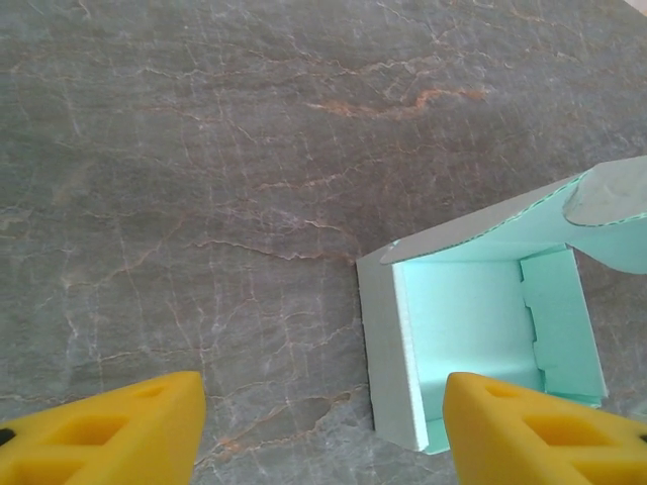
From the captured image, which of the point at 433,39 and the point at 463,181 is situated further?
the point at 433,39

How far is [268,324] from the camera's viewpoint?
212 millimetres

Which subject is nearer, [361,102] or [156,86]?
[156,86]

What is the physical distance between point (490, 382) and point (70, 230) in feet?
0.600

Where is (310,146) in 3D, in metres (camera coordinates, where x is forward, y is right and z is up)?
(0.249, -0.005, 0.061)

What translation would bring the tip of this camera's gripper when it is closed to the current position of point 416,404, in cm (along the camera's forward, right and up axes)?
(9.8, 4.6, -4.3)

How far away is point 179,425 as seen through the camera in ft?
0.262

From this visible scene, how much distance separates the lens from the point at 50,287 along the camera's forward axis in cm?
17.3

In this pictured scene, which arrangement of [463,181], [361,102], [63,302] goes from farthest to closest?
[463,181]
[361,102]
[63,302]

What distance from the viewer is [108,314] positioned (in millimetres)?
181

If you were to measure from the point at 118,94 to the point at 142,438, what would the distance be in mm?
193

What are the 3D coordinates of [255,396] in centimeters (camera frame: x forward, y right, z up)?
(20.1, -3.2, -7.8)

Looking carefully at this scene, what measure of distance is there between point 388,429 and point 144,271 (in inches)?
5.90

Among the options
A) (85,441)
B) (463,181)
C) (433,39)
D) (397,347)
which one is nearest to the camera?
(85,441)

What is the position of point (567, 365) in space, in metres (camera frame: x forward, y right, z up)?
(0.270, 0.171, -0.084)

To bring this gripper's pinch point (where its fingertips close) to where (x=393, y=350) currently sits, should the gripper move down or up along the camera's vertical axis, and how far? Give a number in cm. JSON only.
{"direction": "down", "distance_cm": 2.0}

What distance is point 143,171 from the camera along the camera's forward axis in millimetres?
201

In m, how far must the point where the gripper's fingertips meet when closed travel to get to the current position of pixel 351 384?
0.140

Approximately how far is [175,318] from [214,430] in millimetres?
57

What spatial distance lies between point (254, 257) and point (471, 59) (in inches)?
10.56

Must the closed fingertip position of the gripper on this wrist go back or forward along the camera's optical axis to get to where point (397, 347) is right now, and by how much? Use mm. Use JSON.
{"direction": "forward", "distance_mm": 108}

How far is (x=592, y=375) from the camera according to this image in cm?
25.6

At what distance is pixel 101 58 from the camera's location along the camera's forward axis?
0.672 feet

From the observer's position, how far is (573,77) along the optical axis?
412 millimetres

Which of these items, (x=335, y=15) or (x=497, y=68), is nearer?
(x=335, y=15)

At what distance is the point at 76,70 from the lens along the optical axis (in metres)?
0.198

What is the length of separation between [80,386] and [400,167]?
225mm
